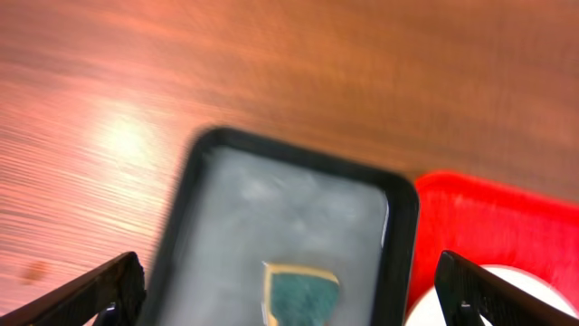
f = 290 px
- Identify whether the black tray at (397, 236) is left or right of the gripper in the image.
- I'm going with right.
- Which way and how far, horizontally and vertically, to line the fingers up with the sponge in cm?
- The offset is 1.0 centimetres right and 13.5 centimetres down.
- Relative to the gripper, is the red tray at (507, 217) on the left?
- nope
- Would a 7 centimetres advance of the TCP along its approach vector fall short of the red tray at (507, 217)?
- yep
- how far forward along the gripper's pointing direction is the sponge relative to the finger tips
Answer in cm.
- 10.2 centimetres or so.
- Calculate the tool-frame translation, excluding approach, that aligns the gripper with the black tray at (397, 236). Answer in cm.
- The sideways and vertical offset from the gripper's axis to the black tray at (397, 236) is 9.2 centimetres right and 9.3 centimetres down.
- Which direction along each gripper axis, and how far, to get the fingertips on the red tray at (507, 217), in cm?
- In the gripper's own frame, the offset from the fingertips to the red tray at (507, 217) is 21.1 centimetres right, 9.9 centimetres down and 16.0 centimetres forward.
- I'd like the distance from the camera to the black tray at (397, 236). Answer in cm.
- Roughly 24.9 centimetres.
